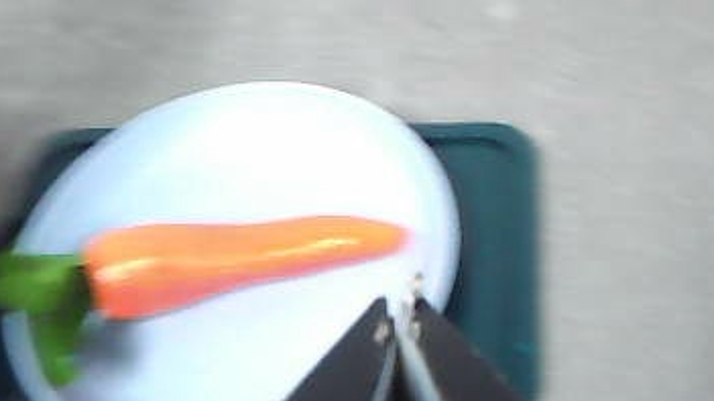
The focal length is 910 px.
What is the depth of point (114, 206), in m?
0.434
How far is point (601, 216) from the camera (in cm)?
42.1
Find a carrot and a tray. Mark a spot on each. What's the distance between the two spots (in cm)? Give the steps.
Carrot: pixel (145, 269), depth ~ 38.2 cm
Tray: pixel (489, 157), depth ~ 44.4 cm
Difference in the image plane ~ 15.6 cm
Depth difference = 44.4 - 38.2 = 6.2 cm
Distance = sqrt(difference in the image plane**2 + depth difference**2) = sqrt(15.6**2 + 6.2**2) = 16.8 cm
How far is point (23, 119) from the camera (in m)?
0.503
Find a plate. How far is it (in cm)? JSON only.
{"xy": [171, 385], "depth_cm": 38.6}
